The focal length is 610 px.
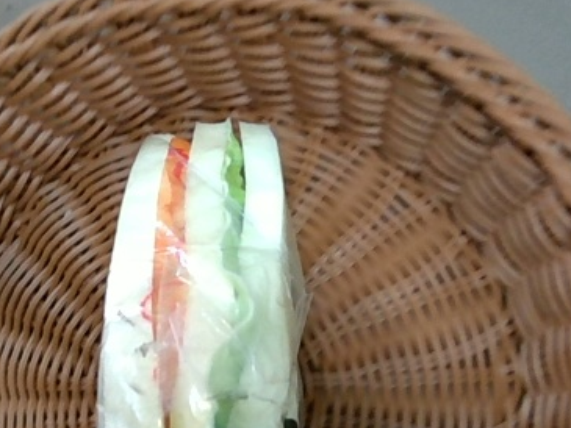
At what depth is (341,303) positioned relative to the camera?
232 millimetres

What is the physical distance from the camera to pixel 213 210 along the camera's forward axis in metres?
0.180

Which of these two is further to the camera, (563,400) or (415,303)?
(415,303)

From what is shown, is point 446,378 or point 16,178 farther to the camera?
point 16,178

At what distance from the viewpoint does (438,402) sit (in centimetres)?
22.1

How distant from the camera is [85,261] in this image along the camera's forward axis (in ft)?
0.790

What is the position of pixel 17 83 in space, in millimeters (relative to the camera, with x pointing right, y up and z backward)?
(-98, 48, -216)

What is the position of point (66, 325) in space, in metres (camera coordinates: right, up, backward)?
(-0.090, -0.046, -0.241)

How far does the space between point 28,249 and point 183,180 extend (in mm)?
98

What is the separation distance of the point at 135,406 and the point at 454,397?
12.5 cm

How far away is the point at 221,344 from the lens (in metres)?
0.151

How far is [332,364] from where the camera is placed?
0.230 m

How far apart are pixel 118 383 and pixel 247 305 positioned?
0.039 meters

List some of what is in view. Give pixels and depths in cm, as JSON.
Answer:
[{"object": "sandwich", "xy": [201, 347], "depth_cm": 15.0}, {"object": "reddish-brown wicker basket", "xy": [474, 236], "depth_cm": 22.3}]

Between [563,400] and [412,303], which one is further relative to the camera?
[412,303]

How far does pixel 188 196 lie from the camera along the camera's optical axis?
18.4cm

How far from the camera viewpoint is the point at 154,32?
8.35 inches
